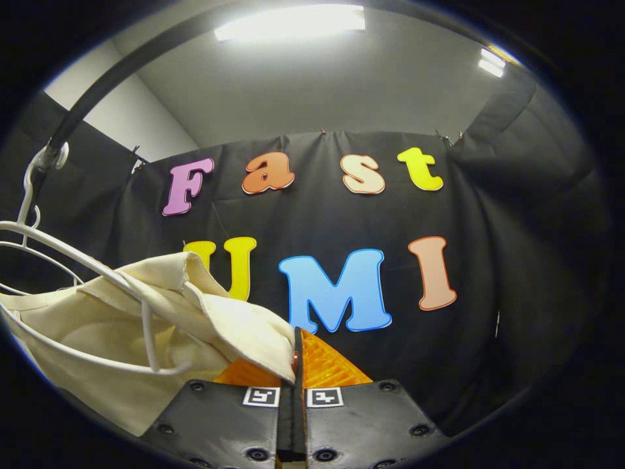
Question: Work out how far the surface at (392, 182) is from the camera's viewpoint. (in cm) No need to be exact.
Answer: Approximately 77 centimeters

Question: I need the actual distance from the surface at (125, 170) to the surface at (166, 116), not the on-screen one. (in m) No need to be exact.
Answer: Approximately 1.63 meters

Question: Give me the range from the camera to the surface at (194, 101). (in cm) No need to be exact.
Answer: Approximately 165 centimeters

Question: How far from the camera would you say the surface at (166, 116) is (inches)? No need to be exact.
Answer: Approximately 67 inches

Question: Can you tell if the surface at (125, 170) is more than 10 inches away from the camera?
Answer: Yes

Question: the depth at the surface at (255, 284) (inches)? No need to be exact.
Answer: Approximately 27 inches

